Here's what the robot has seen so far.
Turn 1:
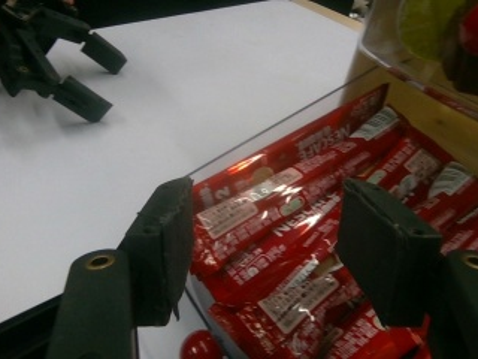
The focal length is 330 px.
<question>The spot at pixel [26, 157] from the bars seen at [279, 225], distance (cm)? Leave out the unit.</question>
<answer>20.4</answer>
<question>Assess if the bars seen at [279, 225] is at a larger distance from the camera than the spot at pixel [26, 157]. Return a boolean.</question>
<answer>false</answer>
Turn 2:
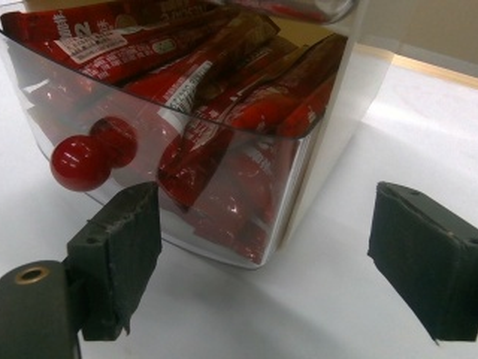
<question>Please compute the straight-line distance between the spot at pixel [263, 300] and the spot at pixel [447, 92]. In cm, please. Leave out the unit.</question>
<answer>27.0</answer>
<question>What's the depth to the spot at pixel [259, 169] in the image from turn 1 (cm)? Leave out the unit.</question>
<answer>16.1</answer>
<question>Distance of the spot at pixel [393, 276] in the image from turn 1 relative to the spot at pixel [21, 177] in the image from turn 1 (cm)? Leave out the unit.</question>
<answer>24.7</answer>
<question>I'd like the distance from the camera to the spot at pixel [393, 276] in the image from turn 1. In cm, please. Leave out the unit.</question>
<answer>7.1</answer>
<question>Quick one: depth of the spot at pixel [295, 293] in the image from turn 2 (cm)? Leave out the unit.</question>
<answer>13.6</answer>
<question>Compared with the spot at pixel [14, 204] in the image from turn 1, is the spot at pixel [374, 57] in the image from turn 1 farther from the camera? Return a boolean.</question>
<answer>false</answer>
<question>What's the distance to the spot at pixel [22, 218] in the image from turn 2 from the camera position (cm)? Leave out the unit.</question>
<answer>14.9</answer>
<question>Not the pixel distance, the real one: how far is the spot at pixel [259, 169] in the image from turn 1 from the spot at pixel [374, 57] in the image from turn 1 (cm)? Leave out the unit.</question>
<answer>7.7</answer>
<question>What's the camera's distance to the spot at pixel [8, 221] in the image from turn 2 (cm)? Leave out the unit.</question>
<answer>14.7</answer>
